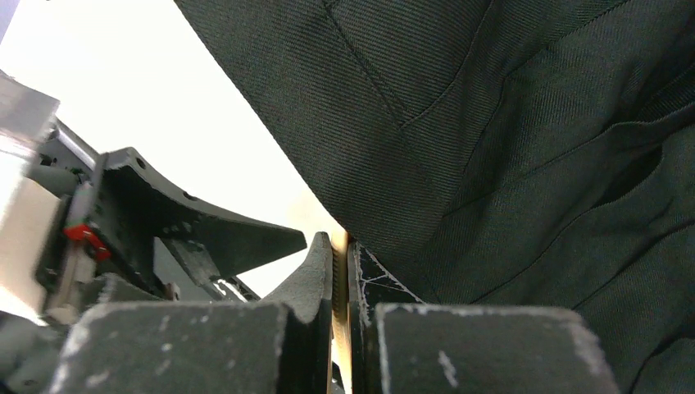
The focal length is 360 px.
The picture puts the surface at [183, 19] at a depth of 35.6 cm.
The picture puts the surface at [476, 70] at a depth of 14.9 cm.
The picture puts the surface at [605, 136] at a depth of 18.6 cm.
